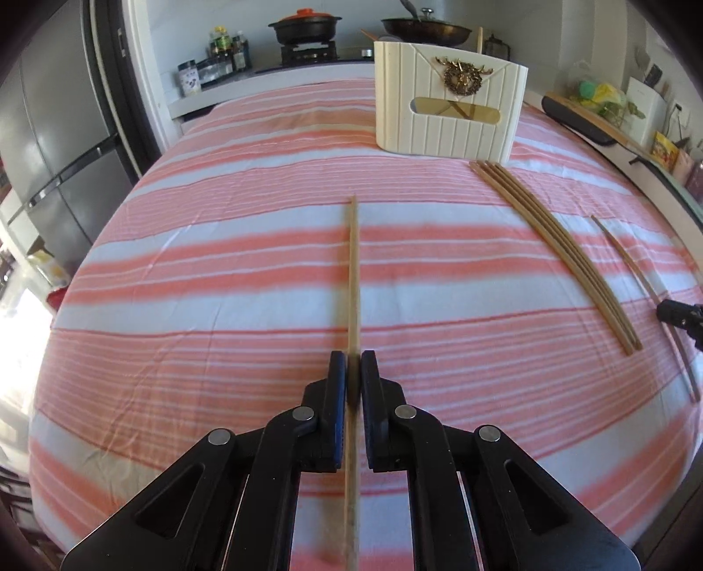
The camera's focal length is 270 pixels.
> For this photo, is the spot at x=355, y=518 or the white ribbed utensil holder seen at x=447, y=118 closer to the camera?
The spot at x=355, y=518.
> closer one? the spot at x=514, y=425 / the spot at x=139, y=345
The spot at x=514, y=425.
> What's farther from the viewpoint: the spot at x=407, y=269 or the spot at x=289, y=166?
The spot at x=289, y=166.
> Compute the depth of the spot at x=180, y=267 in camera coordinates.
17.2 cm.
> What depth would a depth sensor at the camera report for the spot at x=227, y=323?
14.2 cm.
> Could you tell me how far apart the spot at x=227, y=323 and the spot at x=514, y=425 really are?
16.0 cm.
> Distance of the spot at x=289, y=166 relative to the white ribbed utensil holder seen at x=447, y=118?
16.7 cm.
